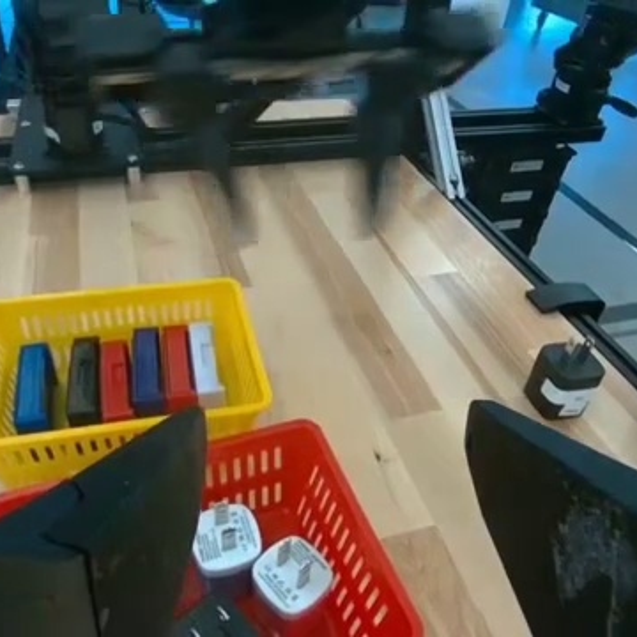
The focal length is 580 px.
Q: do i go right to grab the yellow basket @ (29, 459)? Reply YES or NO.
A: NO.
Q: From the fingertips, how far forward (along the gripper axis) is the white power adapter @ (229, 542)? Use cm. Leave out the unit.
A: 10.8
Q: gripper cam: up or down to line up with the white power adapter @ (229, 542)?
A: down
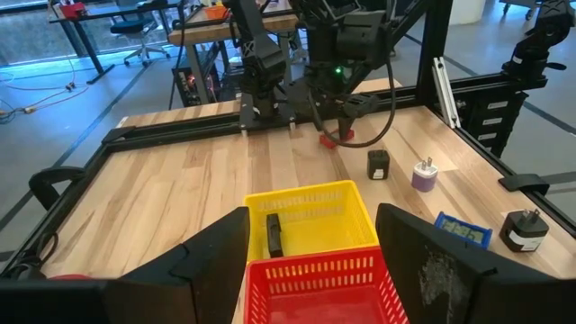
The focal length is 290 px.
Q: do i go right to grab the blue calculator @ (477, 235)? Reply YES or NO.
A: YES.
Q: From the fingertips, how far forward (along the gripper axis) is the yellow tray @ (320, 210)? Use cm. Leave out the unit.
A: 27.3
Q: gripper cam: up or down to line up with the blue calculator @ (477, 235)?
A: down
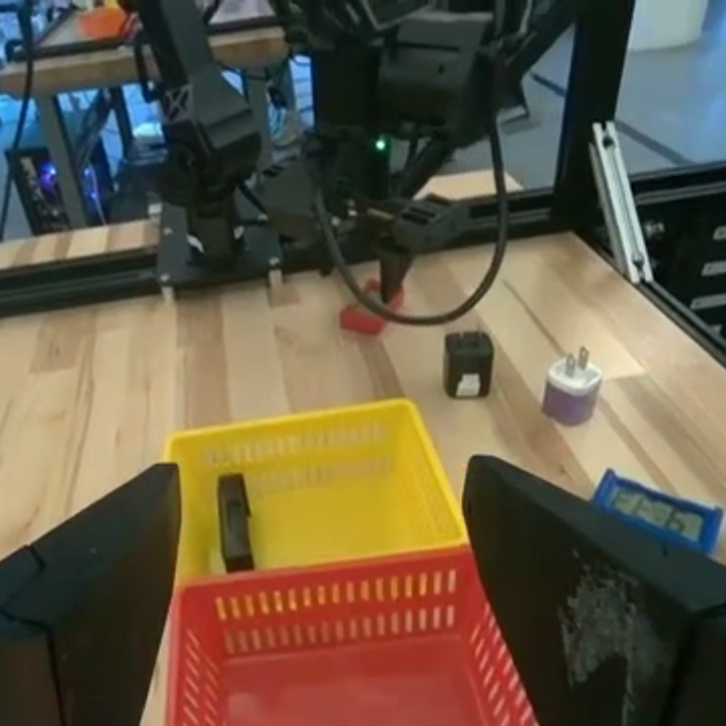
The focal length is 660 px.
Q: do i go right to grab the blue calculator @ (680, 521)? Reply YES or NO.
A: YES.
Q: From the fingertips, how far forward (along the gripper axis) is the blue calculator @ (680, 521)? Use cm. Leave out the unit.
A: 21.4
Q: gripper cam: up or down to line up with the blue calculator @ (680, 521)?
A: down
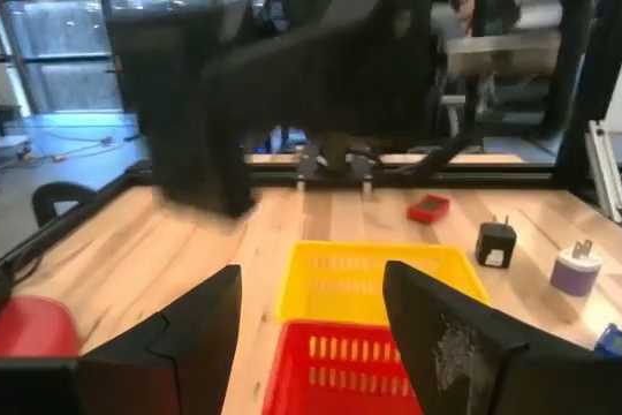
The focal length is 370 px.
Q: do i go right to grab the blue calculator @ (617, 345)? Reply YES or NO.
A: YES.
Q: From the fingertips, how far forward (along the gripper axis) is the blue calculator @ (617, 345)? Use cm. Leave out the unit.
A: 13.2
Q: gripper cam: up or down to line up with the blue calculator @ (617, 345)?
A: down
